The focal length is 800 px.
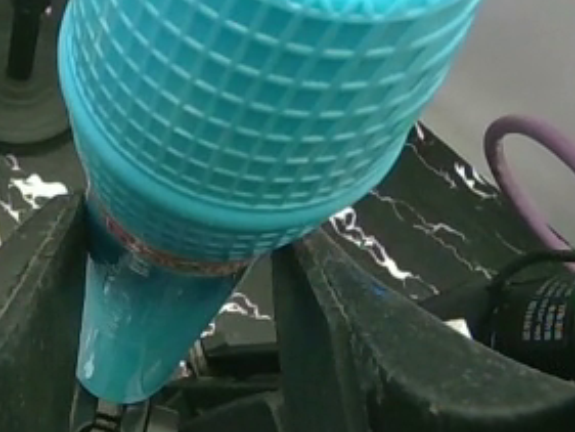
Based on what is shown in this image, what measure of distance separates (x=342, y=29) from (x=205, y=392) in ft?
0.751

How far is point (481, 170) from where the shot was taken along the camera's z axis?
0.659m

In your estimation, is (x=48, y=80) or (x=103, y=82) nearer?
(x=103, y=82)

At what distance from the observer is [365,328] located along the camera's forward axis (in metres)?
0.091

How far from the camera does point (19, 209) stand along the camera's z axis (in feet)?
1.693

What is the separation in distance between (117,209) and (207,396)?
7.26 inches

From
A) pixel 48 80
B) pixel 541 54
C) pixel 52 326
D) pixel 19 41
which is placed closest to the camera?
pixel 52 326

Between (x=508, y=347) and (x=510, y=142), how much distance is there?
0.389 metres

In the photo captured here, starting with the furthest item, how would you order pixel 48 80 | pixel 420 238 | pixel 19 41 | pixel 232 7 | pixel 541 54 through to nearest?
pixel 420 238 → pixel 541 54 → pixel 48 80 → pixel 19 41 → pixel 232 7

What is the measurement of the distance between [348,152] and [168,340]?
91 mm

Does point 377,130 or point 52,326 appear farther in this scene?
point 52,326

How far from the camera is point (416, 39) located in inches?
2.75

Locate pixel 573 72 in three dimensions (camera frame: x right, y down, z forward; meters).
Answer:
(0.197, -0.100, 0.573)

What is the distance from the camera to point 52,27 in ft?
1.846

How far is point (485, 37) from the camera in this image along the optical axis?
0.594 metres

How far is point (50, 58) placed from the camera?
1.786ft

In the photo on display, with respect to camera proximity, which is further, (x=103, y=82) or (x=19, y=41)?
(x=19, y=41)

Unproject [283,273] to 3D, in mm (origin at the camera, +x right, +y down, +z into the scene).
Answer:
(-1, 9, 126)

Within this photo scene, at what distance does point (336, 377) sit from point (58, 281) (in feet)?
0.140

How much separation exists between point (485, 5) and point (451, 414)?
56.0cm

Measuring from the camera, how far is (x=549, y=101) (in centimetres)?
60.4

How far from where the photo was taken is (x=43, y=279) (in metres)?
0.101

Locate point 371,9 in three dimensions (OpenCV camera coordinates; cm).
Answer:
(0.7, -1.7, 6.5)
